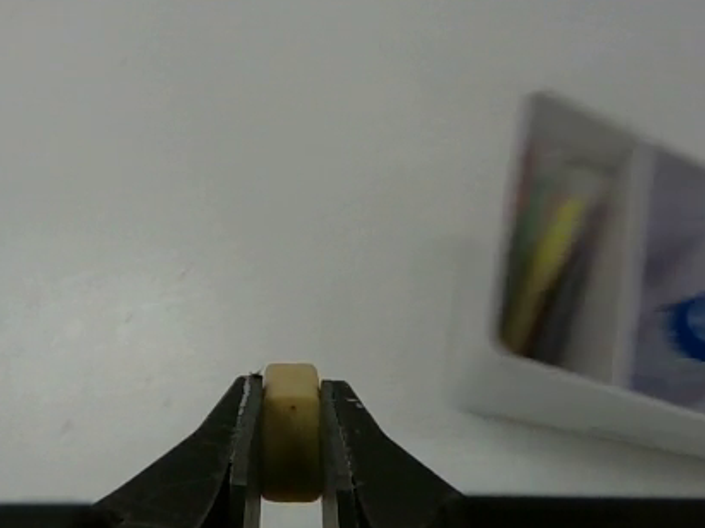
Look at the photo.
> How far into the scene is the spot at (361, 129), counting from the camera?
15.1 in
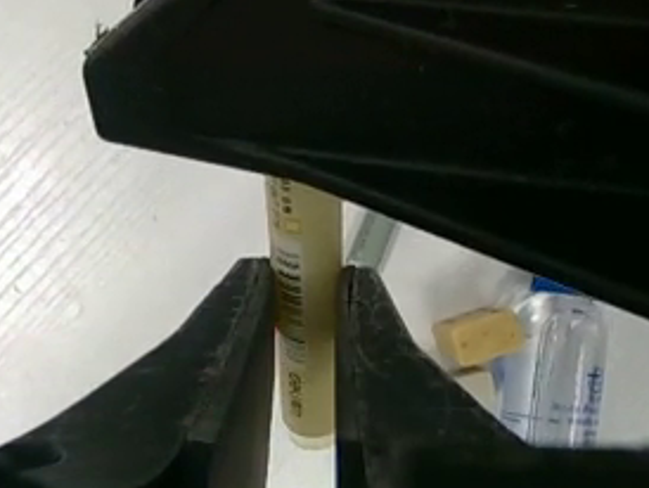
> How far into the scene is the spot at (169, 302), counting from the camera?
12.5 in
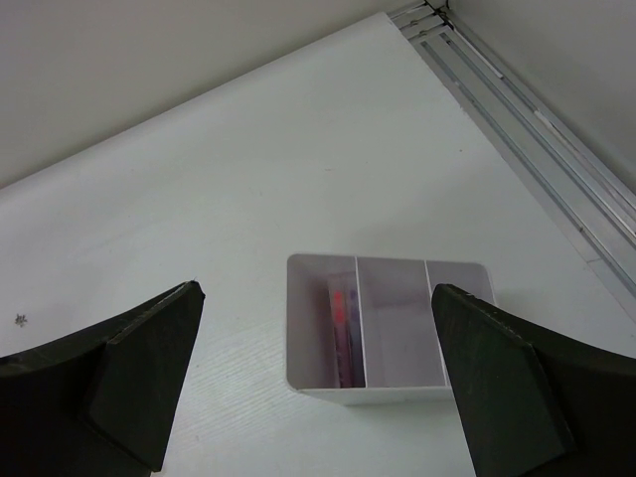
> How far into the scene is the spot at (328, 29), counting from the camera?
23.3 in
